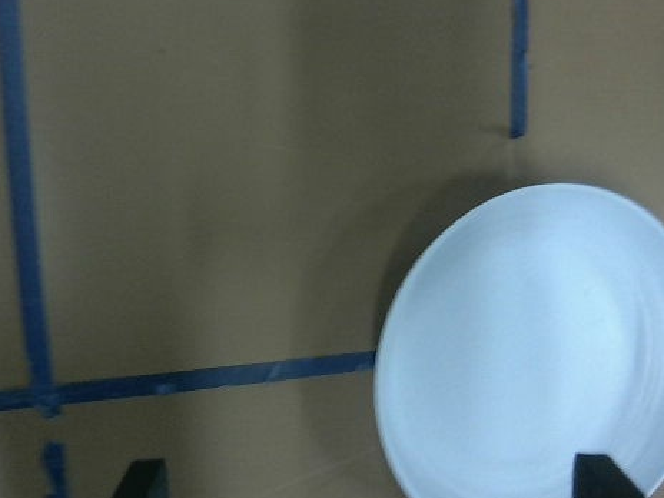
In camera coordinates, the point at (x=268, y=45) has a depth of 30.8 cm.
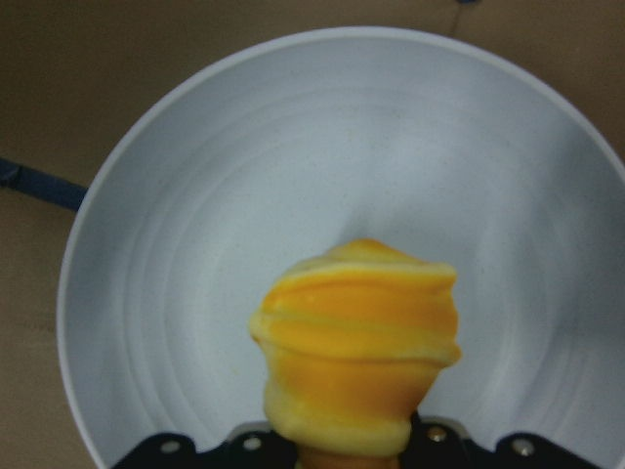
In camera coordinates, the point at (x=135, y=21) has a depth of 16.1 cm.
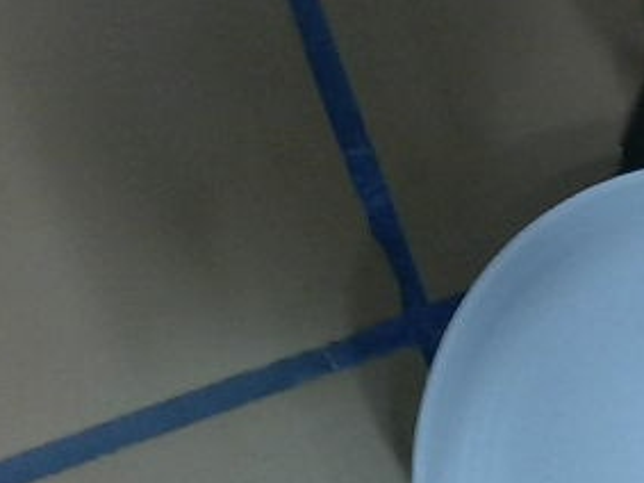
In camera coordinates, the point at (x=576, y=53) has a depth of 33.8 cm.
